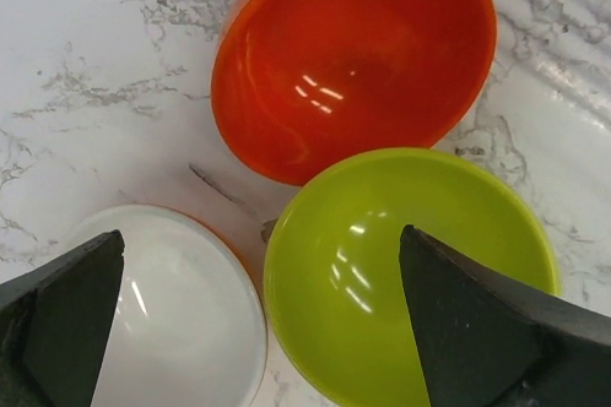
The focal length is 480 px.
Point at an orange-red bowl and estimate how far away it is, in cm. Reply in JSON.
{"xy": [358, 41], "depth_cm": 21.4}
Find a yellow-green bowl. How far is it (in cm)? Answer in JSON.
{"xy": [334, 289], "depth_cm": 22.4}
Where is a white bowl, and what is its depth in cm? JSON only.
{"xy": [187, 349], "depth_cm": 26.5}
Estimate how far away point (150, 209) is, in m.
0.22
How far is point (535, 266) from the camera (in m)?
0.18
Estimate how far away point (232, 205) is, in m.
0.26
